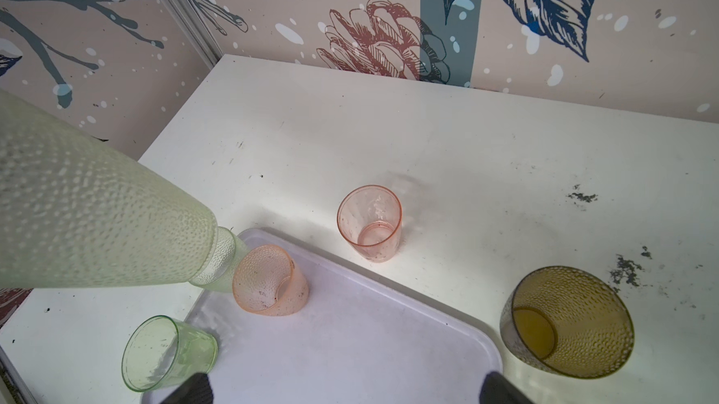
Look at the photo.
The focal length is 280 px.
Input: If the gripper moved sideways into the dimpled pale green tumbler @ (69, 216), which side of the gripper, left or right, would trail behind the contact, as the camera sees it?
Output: right
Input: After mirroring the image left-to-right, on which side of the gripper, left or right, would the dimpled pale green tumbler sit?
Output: right
